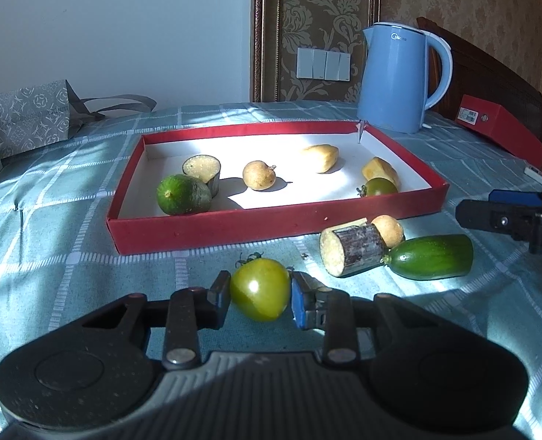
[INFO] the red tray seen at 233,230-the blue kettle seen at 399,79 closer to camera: The red tray
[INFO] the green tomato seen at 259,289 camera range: 13.2 cm
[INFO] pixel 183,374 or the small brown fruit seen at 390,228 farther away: The small brown fruit seen at 390,228
